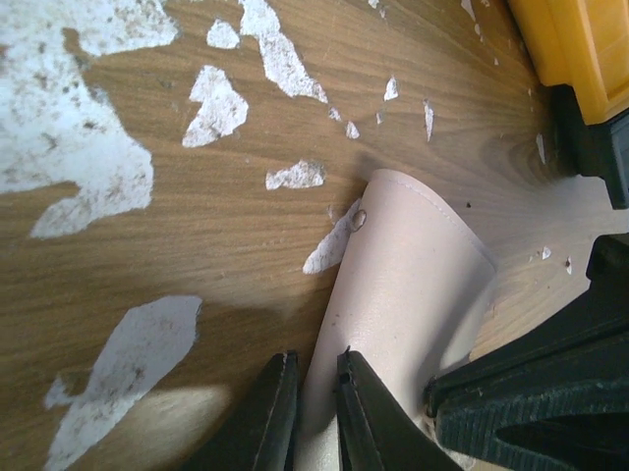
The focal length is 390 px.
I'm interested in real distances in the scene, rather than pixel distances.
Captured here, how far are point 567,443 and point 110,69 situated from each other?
0.150 meters

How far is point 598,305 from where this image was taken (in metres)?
0.111

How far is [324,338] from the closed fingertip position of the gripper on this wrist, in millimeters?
10

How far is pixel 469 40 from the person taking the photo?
0.526ft

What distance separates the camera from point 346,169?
0.364ft

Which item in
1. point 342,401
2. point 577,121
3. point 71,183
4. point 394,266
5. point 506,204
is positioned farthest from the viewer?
point 577,121

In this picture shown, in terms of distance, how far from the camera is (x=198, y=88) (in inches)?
3.07

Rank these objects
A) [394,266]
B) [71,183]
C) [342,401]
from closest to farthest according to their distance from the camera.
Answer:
[71,183]
[342,401]
[394,266]

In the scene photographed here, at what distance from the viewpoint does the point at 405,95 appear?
13.0cm

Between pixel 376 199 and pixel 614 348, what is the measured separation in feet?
0.237

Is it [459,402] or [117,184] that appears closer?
[117,184]

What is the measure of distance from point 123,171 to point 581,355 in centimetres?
11.7

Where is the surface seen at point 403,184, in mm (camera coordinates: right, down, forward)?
(25, -15, 107)

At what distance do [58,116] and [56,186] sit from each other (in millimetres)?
11

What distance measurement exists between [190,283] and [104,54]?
1.75 inches

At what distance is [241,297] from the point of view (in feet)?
0.290

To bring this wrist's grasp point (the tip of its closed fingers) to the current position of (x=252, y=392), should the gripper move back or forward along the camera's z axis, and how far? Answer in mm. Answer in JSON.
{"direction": "back", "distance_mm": 23}

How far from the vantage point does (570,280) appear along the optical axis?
30.9 centimetres

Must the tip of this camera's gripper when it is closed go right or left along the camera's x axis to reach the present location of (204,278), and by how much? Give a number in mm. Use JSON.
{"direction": "left", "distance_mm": 24}

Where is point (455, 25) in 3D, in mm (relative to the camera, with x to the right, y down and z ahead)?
(57, -85, 151)

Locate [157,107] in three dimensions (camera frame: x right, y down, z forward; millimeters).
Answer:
(-29, -25, 72)

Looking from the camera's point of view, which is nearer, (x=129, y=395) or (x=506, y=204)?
(x=129, y=395)

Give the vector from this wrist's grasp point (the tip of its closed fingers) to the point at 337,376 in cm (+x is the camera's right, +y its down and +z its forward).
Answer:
(0.5, -0.2, -0.3)

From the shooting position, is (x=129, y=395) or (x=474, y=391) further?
(x=474, y=391)

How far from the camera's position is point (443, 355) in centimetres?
12.9

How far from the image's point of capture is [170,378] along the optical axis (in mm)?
77
